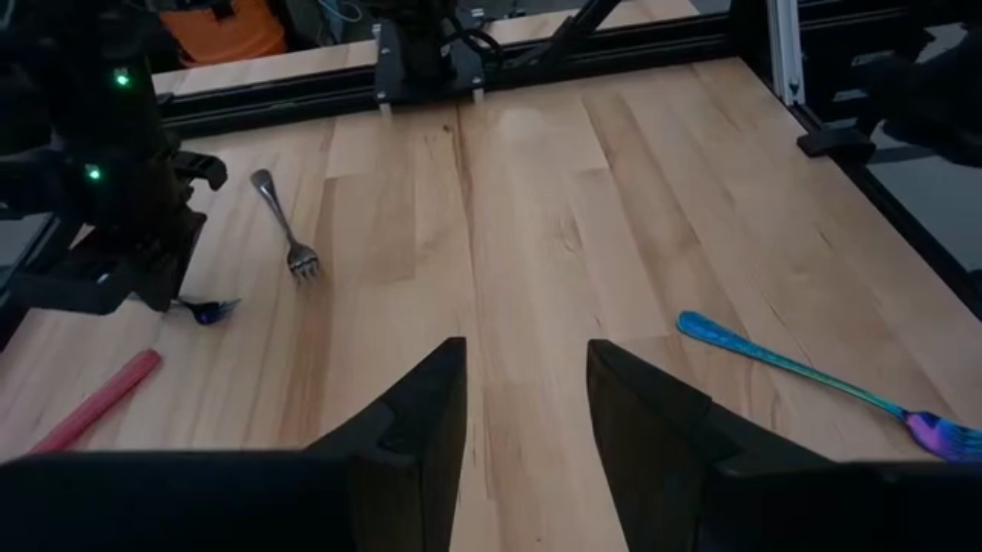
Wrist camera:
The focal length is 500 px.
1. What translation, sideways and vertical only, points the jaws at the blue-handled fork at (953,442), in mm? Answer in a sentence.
Move 248 millimeters to the right and 125 millimeters down to align with the blue-handled fork at (953,442).
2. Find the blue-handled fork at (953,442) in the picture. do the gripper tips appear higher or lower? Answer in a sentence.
The gripper tips are higher in the picture.
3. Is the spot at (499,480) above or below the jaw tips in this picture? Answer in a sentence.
In the picture, the spot at (499,480) is below the jaw tips.
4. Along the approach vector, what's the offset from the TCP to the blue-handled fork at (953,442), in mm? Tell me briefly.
Approx. 133 millimeters.
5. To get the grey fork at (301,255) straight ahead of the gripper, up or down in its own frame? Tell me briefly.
Move down.
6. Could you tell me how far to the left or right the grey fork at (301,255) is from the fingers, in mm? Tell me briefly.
178 millimeters to the left or so.
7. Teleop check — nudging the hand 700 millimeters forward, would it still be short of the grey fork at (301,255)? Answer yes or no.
No.
